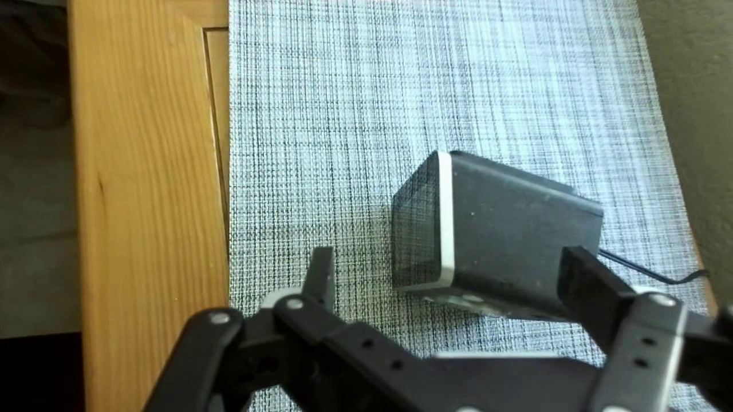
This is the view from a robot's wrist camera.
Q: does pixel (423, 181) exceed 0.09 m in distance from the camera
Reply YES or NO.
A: YES
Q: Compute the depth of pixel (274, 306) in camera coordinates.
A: approximately 0.115 m
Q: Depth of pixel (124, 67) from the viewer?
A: approximately 0.265 m
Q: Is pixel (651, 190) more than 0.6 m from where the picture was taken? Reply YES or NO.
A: NO
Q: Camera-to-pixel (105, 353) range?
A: approximately 0.228 m
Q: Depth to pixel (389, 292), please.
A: approximately 0.260 m
